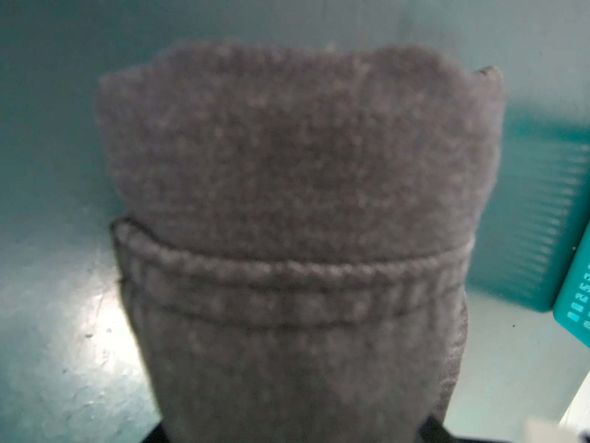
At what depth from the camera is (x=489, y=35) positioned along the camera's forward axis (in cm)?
11.9

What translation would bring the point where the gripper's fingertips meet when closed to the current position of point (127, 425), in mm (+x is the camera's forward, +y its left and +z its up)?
(10, 72, -30)

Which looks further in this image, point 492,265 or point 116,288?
point 492,265

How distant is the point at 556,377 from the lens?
315 millimetres

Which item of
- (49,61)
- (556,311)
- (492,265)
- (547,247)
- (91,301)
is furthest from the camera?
(556,311)

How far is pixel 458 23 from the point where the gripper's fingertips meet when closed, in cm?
15.4

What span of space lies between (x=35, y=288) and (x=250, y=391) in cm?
7.5

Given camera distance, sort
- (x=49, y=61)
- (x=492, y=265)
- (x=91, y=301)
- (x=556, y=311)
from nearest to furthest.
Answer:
(x=49, y=61) → (x=91, y=301) → (x=492, y=265) → (x=556, y=311)

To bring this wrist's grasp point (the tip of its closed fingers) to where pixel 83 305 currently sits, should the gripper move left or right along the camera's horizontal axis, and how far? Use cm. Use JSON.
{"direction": "left", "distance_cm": 7.5}

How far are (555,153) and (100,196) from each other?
270mm

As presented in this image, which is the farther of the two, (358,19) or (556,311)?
(556,311)

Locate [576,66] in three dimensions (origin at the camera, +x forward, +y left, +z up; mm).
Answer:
(154, -183, 94)

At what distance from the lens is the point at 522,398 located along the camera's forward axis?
0.931 ft

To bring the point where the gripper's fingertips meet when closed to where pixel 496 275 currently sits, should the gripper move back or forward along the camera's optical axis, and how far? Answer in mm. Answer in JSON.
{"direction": "forward", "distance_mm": 92}

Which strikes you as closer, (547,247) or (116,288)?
(116,288)

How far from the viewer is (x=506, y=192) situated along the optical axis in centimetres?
16.3

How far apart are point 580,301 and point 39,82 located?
38.7 cm

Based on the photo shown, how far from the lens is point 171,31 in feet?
0.24

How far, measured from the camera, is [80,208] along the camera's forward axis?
78 millimetres

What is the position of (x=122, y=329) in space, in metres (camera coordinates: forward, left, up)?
(0.094, 0.064, -0.037)

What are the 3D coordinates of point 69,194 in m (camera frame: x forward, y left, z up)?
(0.076, 0.068, 0.008)

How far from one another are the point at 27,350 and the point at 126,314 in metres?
0.03

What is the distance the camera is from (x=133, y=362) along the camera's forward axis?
0.10m

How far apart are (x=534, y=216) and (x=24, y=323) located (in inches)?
11.54

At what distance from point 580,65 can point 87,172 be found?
0.902 ft

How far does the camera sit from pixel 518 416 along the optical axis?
0.969 feet

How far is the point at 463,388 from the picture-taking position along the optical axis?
0.22 metres
